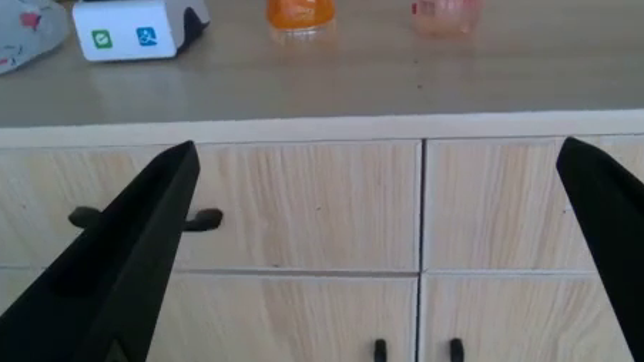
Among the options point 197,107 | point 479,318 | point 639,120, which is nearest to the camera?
point 639,120

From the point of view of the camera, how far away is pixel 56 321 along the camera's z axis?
0.070 metres

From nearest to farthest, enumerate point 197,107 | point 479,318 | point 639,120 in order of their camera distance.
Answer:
point 639,120
point 197,107
point 479,318

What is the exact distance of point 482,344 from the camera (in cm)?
45.6

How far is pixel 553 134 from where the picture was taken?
0.983 ft

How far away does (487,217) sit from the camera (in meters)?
0.352

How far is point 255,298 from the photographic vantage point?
0.449m

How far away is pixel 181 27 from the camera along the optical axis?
1.417ft

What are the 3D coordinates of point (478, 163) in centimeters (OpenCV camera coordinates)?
(10.9, -1.2, 32.1)

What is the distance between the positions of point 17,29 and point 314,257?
36.7cm

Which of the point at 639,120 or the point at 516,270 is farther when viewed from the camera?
the point at 516,270

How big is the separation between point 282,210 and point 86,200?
160mm

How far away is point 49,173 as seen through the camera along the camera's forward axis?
14.72 inches

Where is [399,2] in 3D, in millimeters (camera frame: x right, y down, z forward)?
(81, -185, 480)

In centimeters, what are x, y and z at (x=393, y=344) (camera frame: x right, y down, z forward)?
(7.3, 16.5, 47.1)

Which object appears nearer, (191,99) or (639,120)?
(639,120)

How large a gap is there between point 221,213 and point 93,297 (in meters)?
0.309

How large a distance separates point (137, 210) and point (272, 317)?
39.2 cm

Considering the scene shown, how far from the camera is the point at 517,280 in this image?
1.288 ft

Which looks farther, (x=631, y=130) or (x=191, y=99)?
(x=191, y=99)

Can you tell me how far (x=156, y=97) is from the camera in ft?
1.181

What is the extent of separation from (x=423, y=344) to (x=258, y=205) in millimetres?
228

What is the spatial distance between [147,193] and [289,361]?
1.501 ft
